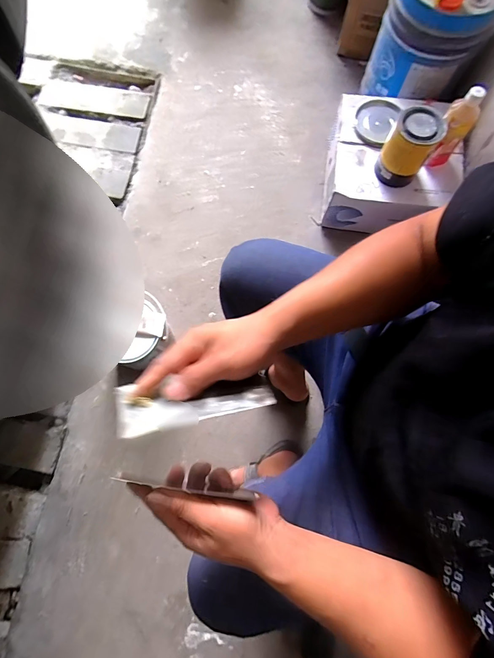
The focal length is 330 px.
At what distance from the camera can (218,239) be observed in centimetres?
99.7

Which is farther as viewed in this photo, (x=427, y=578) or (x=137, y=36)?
(x=137, y=36)

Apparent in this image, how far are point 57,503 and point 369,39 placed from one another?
1.656 metres

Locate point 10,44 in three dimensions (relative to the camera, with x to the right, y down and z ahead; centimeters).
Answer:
(-46.6, -56.1, 64.5)

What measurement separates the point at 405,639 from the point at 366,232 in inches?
37.39

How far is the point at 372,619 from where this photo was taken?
0.919ft

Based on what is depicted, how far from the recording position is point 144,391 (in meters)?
0.291

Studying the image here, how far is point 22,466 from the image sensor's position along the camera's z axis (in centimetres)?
89.8

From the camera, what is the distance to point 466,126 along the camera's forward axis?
76.1cm

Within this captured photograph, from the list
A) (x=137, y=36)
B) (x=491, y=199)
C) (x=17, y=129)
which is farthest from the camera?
(x=137, y=36)

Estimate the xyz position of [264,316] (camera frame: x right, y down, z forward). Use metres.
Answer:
(0.016, -0.011, 0.311)

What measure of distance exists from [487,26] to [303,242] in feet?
2.186

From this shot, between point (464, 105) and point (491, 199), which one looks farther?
point (464, 105)

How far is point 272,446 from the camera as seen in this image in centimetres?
84.9

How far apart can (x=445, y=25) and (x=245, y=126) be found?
0.582 metres

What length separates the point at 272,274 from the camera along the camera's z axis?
49.4cm

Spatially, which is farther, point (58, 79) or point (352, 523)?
point (58, 79)

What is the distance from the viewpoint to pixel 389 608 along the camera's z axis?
0.285 m

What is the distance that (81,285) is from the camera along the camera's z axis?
35.31 inches

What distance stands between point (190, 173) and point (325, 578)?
3.539ft

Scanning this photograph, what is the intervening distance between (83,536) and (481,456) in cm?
91.8

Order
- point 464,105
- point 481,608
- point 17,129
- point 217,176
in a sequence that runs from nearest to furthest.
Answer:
point 481,608 < point 17,129 < point 464,105 < point 217,176

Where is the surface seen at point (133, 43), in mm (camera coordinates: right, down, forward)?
(-406, -1022, 1170)
